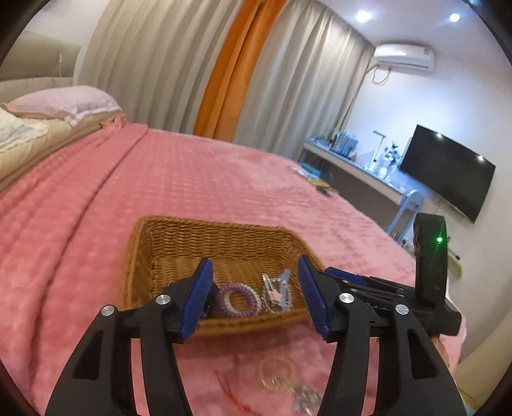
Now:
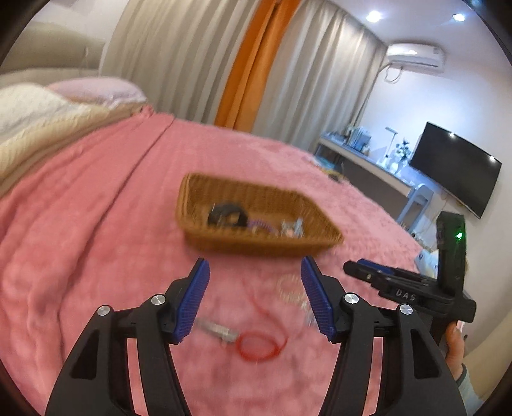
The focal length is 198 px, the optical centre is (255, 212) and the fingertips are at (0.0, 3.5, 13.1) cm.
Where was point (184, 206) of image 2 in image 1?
[130, 277]
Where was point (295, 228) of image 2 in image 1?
[280, 286]
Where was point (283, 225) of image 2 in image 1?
[265, 281]
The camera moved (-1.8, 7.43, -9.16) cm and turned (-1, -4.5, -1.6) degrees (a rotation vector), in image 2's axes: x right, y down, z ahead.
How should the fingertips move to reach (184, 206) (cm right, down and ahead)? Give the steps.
In image 1: (130, 277)
Lens distortion: too large to triangulate
Depth by eye ≈ 26.3 cm
Right of the camera ≈ -9.9 cm
Down from the camera ≈ -0.7 cm
From the fingertips = (right, down, depth) - fingertips = (-9.9, -0.7, 26.3) - (0.0, 3.5, 13.1) = (-9.9, -4.2, 13.2) cm
Is that point where the fingertips would close? no
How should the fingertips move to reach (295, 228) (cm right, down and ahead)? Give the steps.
In image 1: (280, 286)
Lens distortion: small
Corrected for the turn = (280, 286) rotated by (1, 4.5, 1.6) degrees = (294, 284)
Parallax in y = 284 - 228 = 56 px
Pixels from centre = 284 - 212 = 72 px
Depth = (focal length × move down - pixels from centre × move ahead) / parallax = (198 × 7.43 - 72 × (-9.16)) / 56 = (1471.14 - (-659.52)) / 56 = 2130.66 / 56 = 38.0 cm
Right of the camera ≈ 7.7 cm
Down from the camera ≈ 3.3 cm
From the fingertips = (right, down, depth) - fingertips = (7.7, 3.3, 38.0) - (0.0, 3.5, 13.1) = (7.7, -0.2, 24.9) cm
Is that point where the fingertips would close? no
